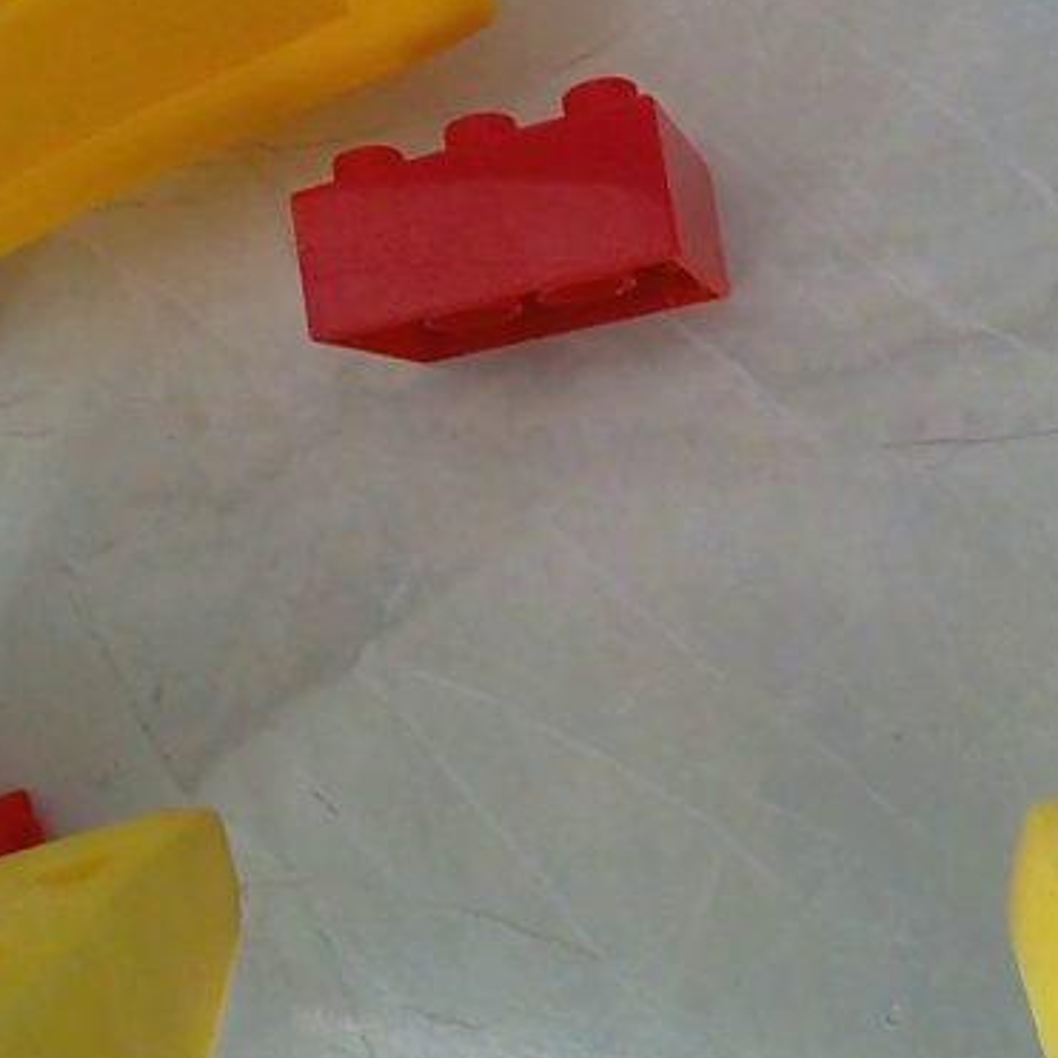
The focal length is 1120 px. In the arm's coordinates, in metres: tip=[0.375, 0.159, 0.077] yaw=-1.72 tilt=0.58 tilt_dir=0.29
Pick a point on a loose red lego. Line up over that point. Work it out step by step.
Loose red lego: pixel (514, 226)
Where the gripper would land: (744, 726)
Offset right in the picture: about -0.020 m
Offset up in the picture: about 0.063 m
Picture right, in the arm's axes = (cos(yaw), sin(yaw)) = (cos(-1.72), sin(-1.72)) = (-0.149, -0.989)
Picture up, in the arm's axes = (-sin(yaw), cos(yaw)) = (0.989, -0.149)
Move = offset right * picture right + offset up * picture up = -0.020 * (-0.149, -0.989) + 0.063 * (0.989, -0.149) = (0.065, 0.010) m
New position = tip + move = (0.375, 0.159) + (0.065, 0.010) = (0.440, 0.169) m
Length of the move = sqrt(0.065^2 + 0.010^2) = 0.066 m
Already lined up (within 0.02 m)? 0.066 >= 0.02, so no
